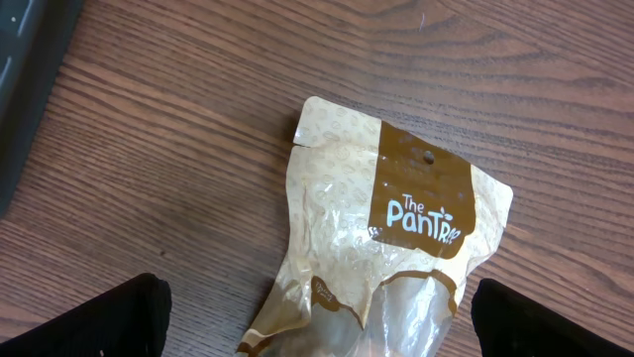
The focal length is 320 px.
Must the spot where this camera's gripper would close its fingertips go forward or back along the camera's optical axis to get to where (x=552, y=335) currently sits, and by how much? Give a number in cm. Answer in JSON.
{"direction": "back", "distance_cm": 3.0}

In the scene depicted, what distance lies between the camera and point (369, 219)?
6.09 inches

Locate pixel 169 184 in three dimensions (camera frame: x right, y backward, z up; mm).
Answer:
(-95, -206, -3)

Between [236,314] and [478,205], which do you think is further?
[236,314]

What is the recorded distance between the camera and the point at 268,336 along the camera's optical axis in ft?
0.60

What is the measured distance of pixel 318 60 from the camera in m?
0.21

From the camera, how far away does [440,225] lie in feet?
0.54

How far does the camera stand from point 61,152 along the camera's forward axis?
204 mm

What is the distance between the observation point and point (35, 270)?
20.3cm

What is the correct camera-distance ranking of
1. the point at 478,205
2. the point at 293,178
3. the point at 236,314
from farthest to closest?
1. the point at 236,314
2. the point at 478,205
3. the point at 293,178

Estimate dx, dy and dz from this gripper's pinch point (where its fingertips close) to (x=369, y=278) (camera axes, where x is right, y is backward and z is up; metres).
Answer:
(0.026, -0.062, -0.014)

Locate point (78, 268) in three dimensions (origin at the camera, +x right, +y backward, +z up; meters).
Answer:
(-0.153, -0.204, -0.057)

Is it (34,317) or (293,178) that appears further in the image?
(34,317)

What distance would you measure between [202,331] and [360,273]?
0.392 feet

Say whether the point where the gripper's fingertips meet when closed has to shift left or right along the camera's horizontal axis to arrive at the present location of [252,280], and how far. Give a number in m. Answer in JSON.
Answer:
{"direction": "left", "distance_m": 0.042}

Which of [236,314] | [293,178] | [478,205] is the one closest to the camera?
[293,178]

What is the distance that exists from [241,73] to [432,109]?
0.421 ft

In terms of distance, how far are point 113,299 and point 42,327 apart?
0.01m

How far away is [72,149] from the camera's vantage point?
0.20 m

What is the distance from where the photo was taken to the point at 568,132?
0.22 meters

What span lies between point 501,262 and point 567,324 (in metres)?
0.17

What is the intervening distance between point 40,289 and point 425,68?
287 mm

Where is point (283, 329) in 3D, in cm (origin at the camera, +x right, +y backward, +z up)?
(-2.0, -18.8, -8.8)

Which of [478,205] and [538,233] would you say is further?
[538,233]

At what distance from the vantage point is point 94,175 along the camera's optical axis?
0.20 meters

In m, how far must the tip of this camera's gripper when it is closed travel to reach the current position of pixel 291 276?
0.12

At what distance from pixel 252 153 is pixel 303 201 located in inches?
2.63
